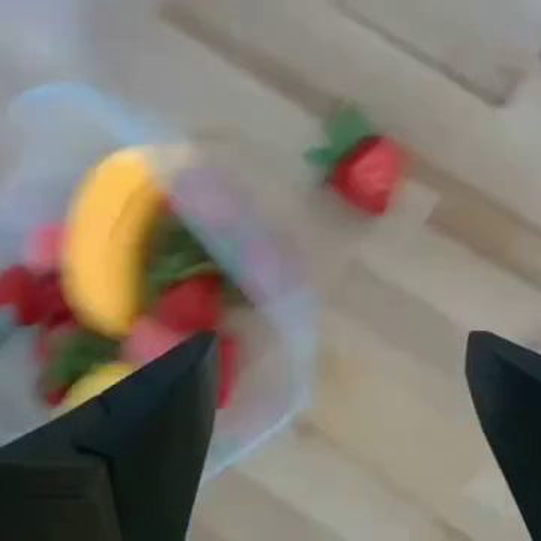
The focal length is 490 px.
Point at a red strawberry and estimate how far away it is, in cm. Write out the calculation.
Position in the image: (364, 179)
Opposite edges: (353, 203), (385, 138)
Size in the image = sqrt((385 - 353)^2 + (203 - 138)^2) = 72 px
Actual size: about 3.1 cm
Distance = focal length * actual size / size in the image = 490 * 3.1 / 72 = 21.1 cm
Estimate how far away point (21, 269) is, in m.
0.238
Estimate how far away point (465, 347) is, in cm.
23.2
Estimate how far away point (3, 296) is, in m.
0.235
